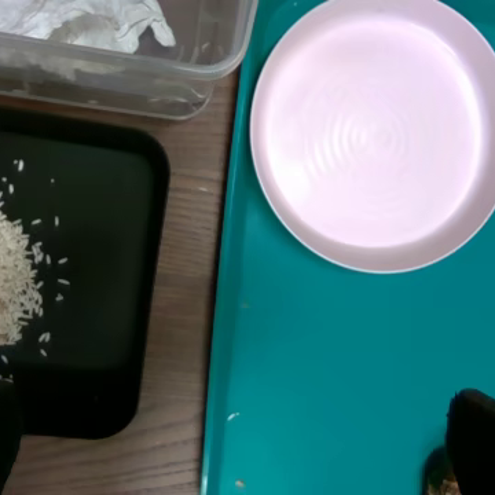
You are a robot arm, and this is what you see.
[request] Which horizontal way, in image terms, does the teal tray at pixel (x=349, y=349) need to be moved to align with the gripper?
[reply] left
[request] gripper right or left of the black tray at pixel (x=105, y=162)?
[reply] right
[request] To land on the black tray at pixel (x=105, y=162), should the teal tray at pixel (x=349, y=349) move up or down on screen?
[reply] up
